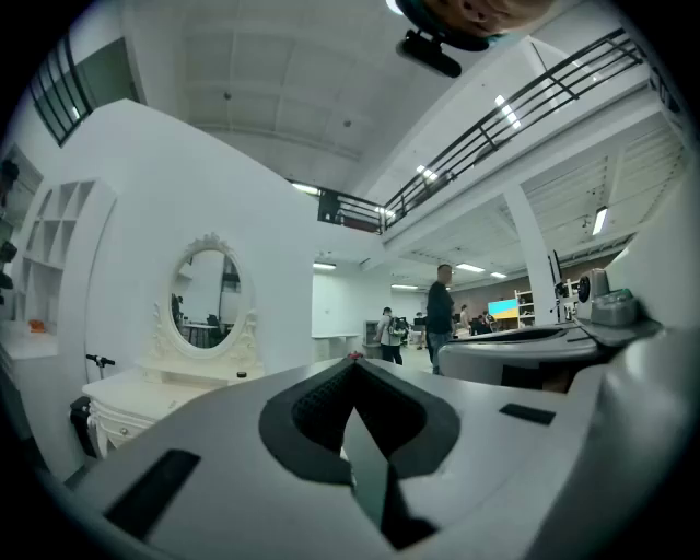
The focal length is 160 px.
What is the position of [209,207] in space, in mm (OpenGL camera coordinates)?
(-930, 451, -832)

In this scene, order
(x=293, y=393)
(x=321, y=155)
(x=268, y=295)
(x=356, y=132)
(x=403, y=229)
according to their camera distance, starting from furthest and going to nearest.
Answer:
(x=321, y=155)
(x=356, y=132)
(x=403, y=229)
(x=268, y=295)
(x=293, y=393)

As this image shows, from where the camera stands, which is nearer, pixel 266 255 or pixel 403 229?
pixel 266 255

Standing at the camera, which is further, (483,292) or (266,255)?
(483,292)

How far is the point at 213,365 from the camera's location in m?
0.67

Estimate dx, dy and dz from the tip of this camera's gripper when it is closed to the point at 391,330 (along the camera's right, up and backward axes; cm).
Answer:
(76.3, -103.1, -302.3)

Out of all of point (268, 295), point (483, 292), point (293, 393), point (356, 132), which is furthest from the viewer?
point (483, 292)

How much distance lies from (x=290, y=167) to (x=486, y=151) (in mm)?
4823

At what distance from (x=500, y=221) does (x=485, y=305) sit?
3992mm

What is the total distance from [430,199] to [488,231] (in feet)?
4.02

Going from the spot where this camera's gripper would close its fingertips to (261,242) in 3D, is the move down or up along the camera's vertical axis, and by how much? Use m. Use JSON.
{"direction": "up", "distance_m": 0.269}

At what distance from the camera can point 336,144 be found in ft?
12.35

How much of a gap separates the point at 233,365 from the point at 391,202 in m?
3.75

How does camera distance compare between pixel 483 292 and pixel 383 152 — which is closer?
pixel 383 152

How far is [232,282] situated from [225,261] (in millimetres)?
136

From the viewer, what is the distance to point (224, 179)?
902 mm

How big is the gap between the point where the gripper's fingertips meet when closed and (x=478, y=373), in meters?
0.07

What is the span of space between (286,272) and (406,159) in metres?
4.33

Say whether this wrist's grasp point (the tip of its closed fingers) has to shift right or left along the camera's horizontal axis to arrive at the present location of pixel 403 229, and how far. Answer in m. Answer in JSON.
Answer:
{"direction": "right", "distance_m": 0.905}

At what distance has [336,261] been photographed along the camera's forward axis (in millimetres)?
3945

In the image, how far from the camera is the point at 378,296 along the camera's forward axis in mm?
4255

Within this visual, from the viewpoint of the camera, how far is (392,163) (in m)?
3.54

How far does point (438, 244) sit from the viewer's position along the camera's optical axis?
3013 mm

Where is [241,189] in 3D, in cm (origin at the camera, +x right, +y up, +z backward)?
(-77.4, 60.5, -94.9)

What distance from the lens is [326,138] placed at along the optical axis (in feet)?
11.73

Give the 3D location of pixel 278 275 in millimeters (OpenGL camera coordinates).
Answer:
(-456, 7, -971)

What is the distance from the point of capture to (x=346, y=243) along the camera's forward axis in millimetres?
2990
